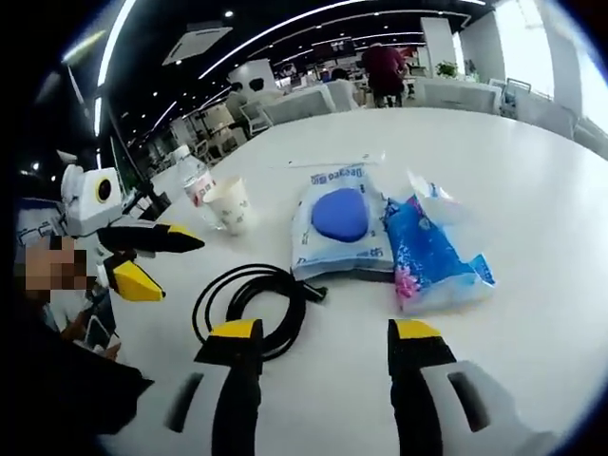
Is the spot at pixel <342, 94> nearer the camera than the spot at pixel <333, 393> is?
nope
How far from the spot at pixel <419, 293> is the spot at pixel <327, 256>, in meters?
Estimated: 0.107 meters.
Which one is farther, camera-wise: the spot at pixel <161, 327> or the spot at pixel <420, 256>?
The more distant is the spot at pixel <161, 327>.
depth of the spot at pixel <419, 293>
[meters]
I'd estimate 0.154 meters.
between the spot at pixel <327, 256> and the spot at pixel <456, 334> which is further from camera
My answer is the spot at pixel <327, 256>.
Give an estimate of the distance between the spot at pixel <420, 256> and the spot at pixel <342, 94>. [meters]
It's about 2.481 meters.
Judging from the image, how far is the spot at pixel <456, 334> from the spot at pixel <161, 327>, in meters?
~0.400 meters
